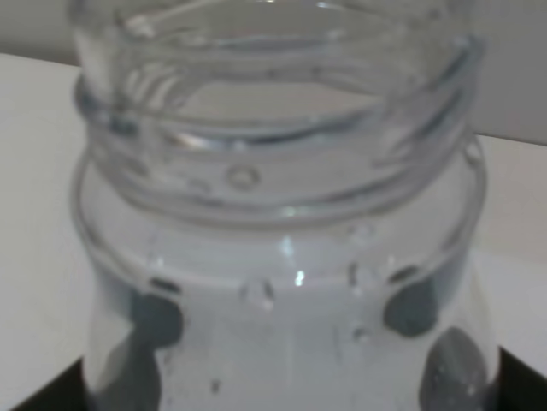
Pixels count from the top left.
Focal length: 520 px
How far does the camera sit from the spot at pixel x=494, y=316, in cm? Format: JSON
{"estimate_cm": 24.8}
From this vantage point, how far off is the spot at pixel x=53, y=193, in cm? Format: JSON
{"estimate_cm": 29.2}
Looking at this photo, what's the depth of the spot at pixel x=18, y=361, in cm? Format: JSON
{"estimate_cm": 21.3}
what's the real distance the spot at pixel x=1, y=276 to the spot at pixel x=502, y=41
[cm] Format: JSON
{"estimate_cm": 29.3}
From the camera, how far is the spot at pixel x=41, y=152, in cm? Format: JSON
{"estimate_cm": 31.8}
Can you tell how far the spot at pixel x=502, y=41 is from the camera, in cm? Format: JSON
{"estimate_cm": 30.2}
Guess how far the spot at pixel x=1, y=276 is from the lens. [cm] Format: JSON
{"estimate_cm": 24.5}
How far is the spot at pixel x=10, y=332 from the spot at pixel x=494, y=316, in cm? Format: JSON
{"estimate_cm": 21.7}
